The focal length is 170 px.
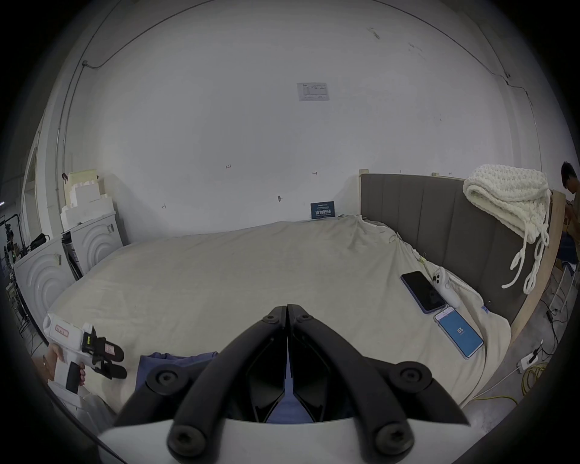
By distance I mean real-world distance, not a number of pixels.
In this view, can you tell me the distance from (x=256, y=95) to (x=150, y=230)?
1443mm

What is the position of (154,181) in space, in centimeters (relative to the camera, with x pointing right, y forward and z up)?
(-113.8, 111.0, 43.0)

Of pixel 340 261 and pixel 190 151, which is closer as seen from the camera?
pixel 340 261

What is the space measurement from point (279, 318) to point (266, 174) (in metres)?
1.176

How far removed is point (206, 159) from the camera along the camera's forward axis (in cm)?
109.7

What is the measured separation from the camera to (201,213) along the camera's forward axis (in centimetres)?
121.8

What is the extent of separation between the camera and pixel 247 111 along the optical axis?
1.003 metres

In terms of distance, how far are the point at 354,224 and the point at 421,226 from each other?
44.2cm

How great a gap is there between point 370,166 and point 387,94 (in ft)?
2.253

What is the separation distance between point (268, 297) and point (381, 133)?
54.04 inches

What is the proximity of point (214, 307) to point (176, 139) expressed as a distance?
129.4 centimetres

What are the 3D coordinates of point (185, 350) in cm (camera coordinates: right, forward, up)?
(-24.7, 29.1, -27.6)

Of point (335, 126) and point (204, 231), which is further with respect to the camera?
point (204, 231)

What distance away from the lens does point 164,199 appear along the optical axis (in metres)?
1.165

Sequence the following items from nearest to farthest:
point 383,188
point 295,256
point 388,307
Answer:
point 388,307 < point 295,256 < point 383,188

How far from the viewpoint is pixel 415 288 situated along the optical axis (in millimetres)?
389

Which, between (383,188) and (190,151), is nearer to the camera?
(383,188)

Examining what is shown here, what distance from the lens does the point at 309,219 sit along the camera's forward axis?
1.272 metres

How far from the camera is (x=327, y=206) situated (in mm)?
1245

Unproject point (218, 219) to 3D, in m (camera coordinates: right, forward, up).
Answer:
(-0.548, 1.239, 0.102)

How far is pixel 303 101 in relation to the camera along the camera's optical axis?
39.11 inches

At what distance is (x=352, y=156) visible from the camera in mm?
1133

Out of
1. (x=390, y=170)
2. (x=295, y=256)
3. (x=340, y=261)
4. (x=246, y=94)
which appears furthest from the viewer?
(x=390, y=170)
